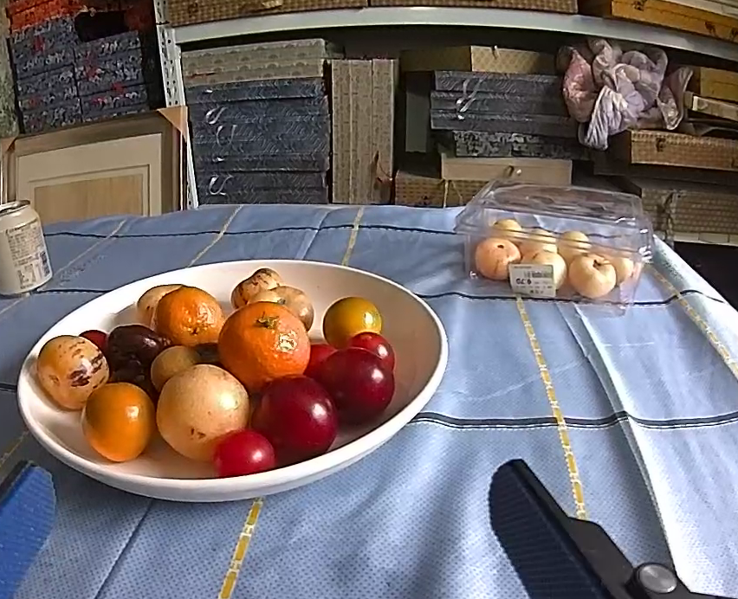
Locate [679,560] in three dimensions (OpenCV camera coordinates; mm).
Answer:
(148, 113, 191)

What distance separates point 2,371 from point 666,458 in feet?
1.469

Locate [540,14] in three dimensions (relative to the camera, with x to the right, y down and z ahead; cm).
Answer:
(45.5, -70.0, 114.4)

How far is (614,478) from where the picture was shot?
24.5 cm

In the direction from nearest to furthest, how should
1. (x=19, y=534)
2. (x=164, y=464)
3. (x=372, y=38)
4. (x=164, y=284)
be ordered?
(x=19, y=534), (x=164, y=464), (x=164, y=284), (x=372, y=38)

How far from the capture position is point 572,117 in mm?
1216

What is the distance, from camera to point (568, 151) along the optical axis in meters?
1.281

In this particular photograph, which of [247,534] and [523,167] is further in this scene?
[523,167]

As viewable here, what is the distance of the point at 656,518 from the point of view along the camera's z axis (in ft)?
0.708

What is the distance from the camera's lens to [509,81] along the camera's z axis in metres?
1.247

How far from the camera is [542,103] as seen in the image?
1.256m

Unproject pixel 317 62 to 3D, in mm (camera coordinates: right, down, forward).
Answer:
(-115, -618, 1288)

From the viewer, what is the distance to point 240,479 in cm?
19.8

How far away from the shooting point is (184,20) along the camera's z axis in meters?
1.213

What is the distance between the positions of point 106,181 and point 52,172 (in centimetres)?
19.9

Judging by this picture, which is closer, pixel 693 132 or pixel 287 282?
pixel 287 282

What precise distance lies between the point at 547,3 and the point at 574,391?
1172 mm

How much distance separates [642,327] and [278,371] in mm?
298

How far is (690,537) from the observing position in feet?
0.659

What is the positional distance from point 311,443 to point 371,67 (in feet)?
4.098

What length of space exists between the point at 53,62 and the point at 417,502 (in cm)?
171.7

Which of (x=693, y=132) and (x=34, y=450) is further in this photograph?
(x=693, y=132)

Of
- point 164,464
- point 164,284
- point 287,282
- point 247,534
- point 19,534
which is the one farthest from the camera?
point 287,282
